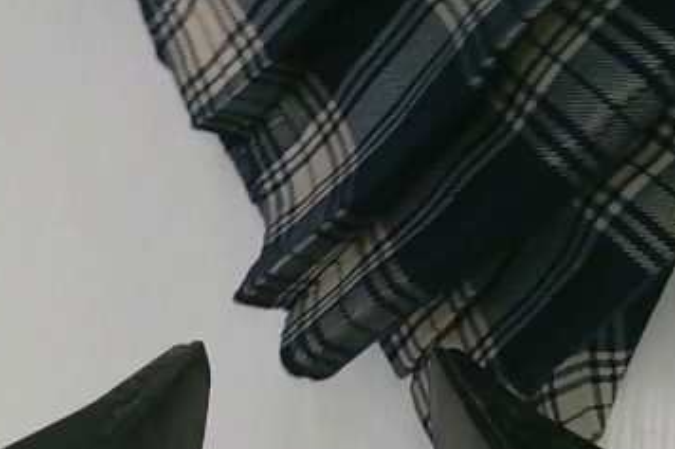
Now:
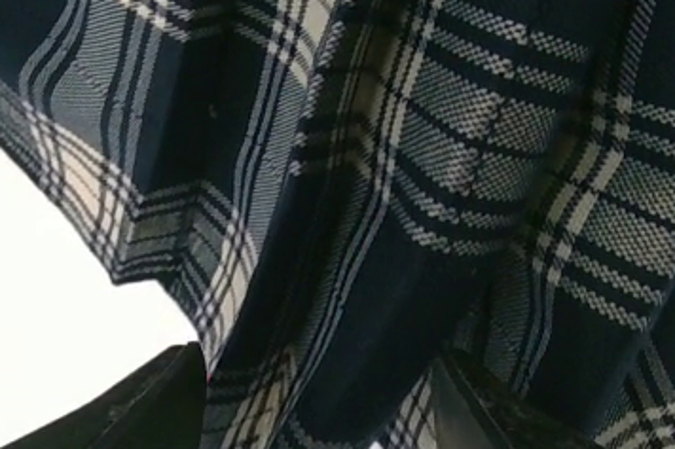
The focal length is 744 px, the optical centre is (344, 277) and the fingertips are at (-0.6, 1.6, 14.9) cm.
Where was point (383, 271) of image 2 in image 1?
[504, 176]
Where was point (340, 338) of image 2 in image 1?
[447, 215]
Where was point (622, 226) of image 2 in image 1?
[663, 202]
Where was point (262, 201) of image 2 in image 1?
[373, 102]
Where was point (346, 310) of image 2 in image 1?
[457, 197]
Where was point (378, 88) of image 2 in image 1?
[532, 48]
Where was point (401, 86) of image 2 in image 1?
[558, 52]
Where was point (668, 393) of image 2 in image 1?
[619, 343]
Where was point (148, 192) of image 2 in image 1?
[276, 61]
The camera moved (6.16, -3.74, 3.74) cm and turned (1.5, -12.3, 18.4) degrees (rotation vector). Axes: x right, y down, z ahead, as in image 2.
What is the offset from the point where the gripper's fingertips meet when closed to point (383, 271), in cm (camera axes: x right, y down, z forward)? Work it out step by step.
Match in image 1: (504, 176)
Lens distortion: small
Corrected for the turn = (504, 176) rotated by (-1.5, 12.3, -18.4) degrees = (637, 115)
Parallax in x = 637 - 383 = 254 px
Pixels from centre = 637 - 344 = 293 px
Depth = (focal length * move right - pixels from centre * move ahead) / parallax = (744 * 6.16 - 293 * 3.74) / 254 = (4583.04 - 1095.82) / 254 = 3487.22 / 254 = 13.7 cm
Right of the camera = (x - centre x) * depth / focal length = (383 - 344) * 13.7 / 744 = 0.7 cm
Down from the camera = (y - centre y) * depth / focal length = (271 - 277) * 13.7 / 744 = -0.1 cm
From the fingertips = (right, down, depth) - fingertips = (0.7, -0.1, 13.7) - (-0.6, 1.6, 14.9) = (1.3, -1.7, -1.2) cm
Is that point where the fingertips would close? no
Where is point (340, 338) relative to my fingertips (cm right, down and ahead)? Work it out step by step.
Match in image 1: (447, 215)
Lens distortion: small
Corrected for the turn = (447, 215) rotated by (-1.5, 12.3, -18.4) degrees = (590, 175)
Parallax in x = 590 - 340 = 250 px
Pixels from centre = 590 - 344 = 246 px
Depth = (focal length * move right - pixels from centre * move ahead) / parallax = (744 * 6.16 - 246 * 3.74) / 250 = (4583.04 - 920.04) / 250 = 3663 / 250 = 14.7 cm
Right of the camera = (x - centre x) * depth / focal length = (340 - 344) * 14.7 / 744 = -0.1 cm
Down from the camera = (y - centre y) * depth / focal length = (338 - 277) * 14.7 / 744 = 1.2 cm
From the fingertips = (right, down, depth) - fingertips = (-0.1, 1.2, 14.7) - (-0.6, 1.6, 14.9) = (0.5, -0.4, -0.2) cm
Is that point where the fingertips would close? yes
